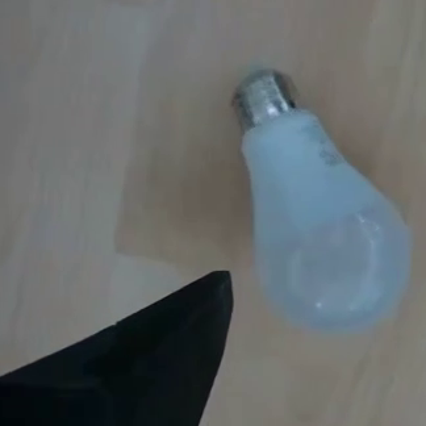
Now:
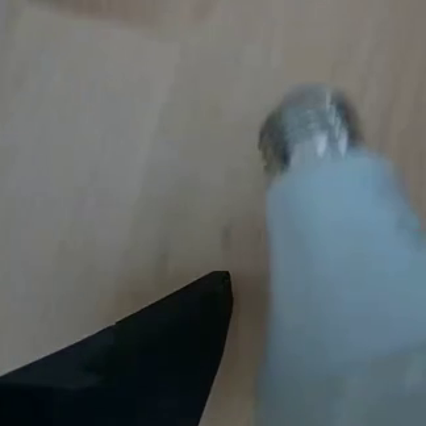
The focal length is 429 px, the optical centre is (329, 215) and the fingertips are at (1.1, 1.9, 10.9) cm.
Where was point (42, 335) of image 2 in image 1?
[92, 236]
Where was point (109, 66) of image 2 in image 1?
[102, 35]
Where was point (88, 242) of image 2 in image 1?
[110, 166]
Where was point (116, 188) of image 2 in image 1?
[122, 127]
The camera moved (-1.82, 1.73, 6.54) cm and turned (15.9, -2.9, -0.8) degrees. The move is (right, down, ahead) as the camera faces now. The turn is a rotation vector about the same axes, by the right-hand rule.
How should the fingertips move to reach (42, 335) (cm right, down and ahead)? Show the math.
Same point in image 1: (92, 236)
Lens distortion: small
Corrected for the turn = (92, 236) rotated by (-15.9, 2.9, 0.8) degrees = (107, 355)
Parallax in x = 107 - 42 = 65 px
Pixels from centre = 107 - 329 = -222 px
Depth = (focal length * move right - pixels from centre * move ahead) / parallax = (429 * (-1.82) - (-222) * 6.54) / 65 = (-780.78 - (-1451.88)) / 65 = 671.1 / 65 = 10.3 cm
Right of the camera = (x - centre x) * depth / focal length = (42 - 329) * 10.3 / 429 = -6.9 cm
Down from the camera = (y - centre y) * depth / focal length = (335 - 215) * 10.3 / 429 = 2.9 cm
From the fingertips = (right, down, depth) - fingertips = (-6.9, 2.9, 10.3) - (1.1, 1.9, 10.9) = (-8.0, 1.0, -0.6) cm
Between the fingers? no
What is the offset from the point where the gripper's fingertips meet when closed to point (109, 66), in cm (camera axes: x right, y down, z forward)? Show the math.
Same point in image 1: (102, 35)
Lens distortion: small
Corrected for the turn = (102, 35) rotated by (-15.9, 2.9, 0.8) degrees = (145, 163)
Parallax in y = 163 - 66 = 97 px
Pixels from centre = 163 - 215 = -52 px
Depth = (focal length * move down - pixels from centre * move ahead) / parallax = (429 * 1.73 - (-52) * 6.54) / 97 = (742.17 - (-340.08)) / 97 = 1082.25 / 97 = 11.2 cm
Right of the camera = (x - centre x) * depth / focal length = (109 - 329) * 11.2 / 429 = -5.7 cm
Down from the camera = (y - centre y) * depth / focal length = (66 - 215) * 11.2 / 429 = -3.9 cm
From the fingertips = (right, down, depth) - fingertips = (-5.7, -3.9, 11.2) - (1.1, 1.9, 10.9) = (-6.8, -5.8, 0.3) cm
Between the fingers? no
